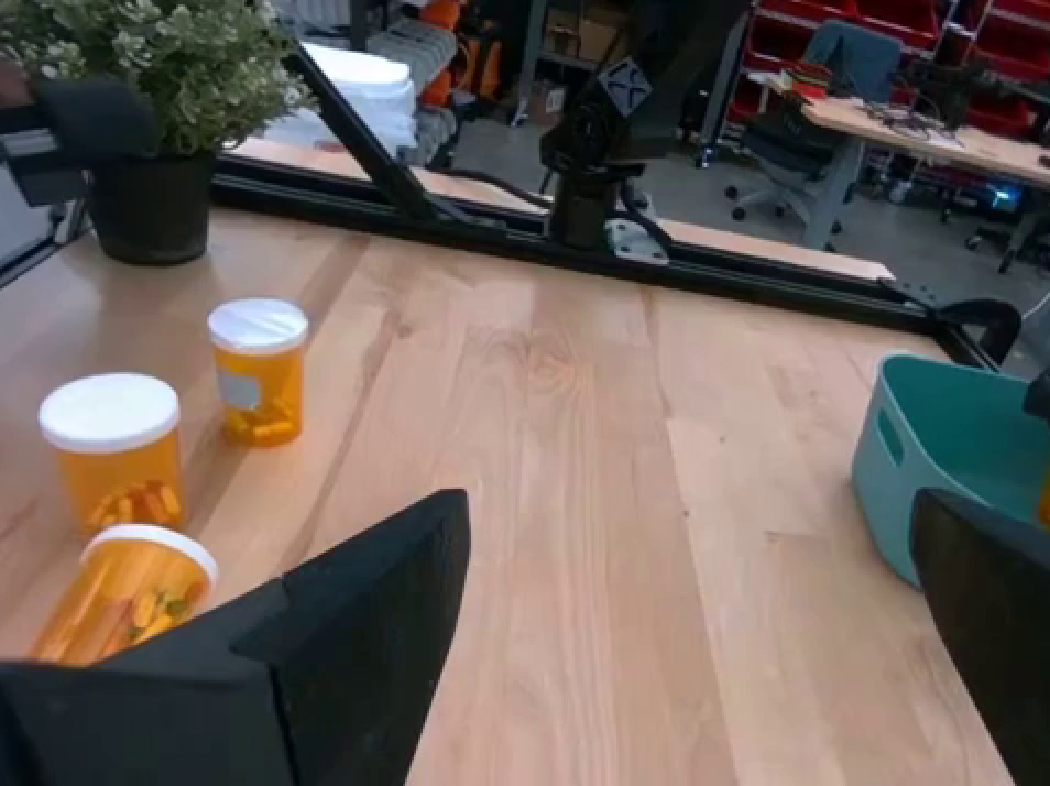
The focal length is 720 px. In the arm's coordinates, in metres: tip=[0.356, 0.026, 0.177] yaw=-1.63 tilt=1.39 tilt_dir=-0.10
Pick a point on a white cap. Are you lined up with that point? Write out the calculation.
White cap: pixel (111, 412)
Spot straight below the gripper: below the picture
Offset right in the picture ≈ -0.189 m
Offset up in the picture ≈ 0.145 m
Picture right, in the arm's axes = (cos(yaw), sin(yaw)) = (cos(-1.63), sin(-1.63)) = (-0.059, -0.998)
Picture up, in the arm's axes = (-sin(yaw), cos(yaw)) = (0.998, -0.059)
Move = offset right * picture right + offset up * picture up = -0.189 * (-0.059, -0.998) + 0.145 * (0.998, -0.059) = (0.156, 0.180) m
Goal = tip + move = (0.356, 0.026) + (0.156, 0.180) = (0.512, 0.206) m
Distance to move = sqrt(0.156^2 + 0.180^2) = 0.238 m
Lined up (within 0.02 m)? 0.238 >= 0.02, so no
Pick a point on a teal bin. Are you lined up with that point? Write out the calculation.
Teal bin: pixel (952, 437)
Spot straight below the gripper: below the picture
Offset right in the picture ≈ 0.246 m
Offset up in the picture ≈ 0.308 m
Picture right, in the arm's axes = (cos(yaw), sin(yaw)) = (cos(-1.63), sin(-1.63)) = (-0.059, -0.998)
Picture up, in the arm's axes = (-sin(yaw), cos(yaw)) = (0.998, -0.059)
Move = offset right * picture right + offset up * picture up = 0.246 * (-0.059, -0.998) + 0.308 * (0.998, -0.059) = (0.293, -0.264) m
Goal = tip + move = (0.356, 0.026) + (0.293, -0.264) = (0.649, -0.238) m
Distance to move = sqrt(0.293^2 + (-0.264)^2) = 0.394 m
Lined up (within 0.02 m)? 0.394 >= 0.02, so no
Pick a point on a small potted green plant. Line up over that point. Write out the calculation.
Small potted green plant: pixel (192, 47)
Spot straight below the gripper: below the picture
Offset right in the picture ≈ -0.251 m
Offset up in the picture ≈ 0.350 m
Picture right, in the arm's axes = (cos(yaw), sin(yaw)) = (cos(-1.63), sin(-1.63)) = (-0.059, -0.998)
Picture up, in the arm's axes = (-sin(yaw), cos(yaw)) = (0.998, -0.059)
Move = offset right * picture right + offset up * picture up = -0.251 * (-0.059, -0.998) + 0.350 * (0.998, -0.059) = (0.364, 0.230) m
Goal = tip + move = (0.356, 0.026) + (0.364, 0.230) = (0.720, 0.256) m
Distance to move = sqrt(0.364^2 + 0.230^2) = 0.431 m
Lined up before the move (within 0.02 m)? 0.431 >= 0.02, so no
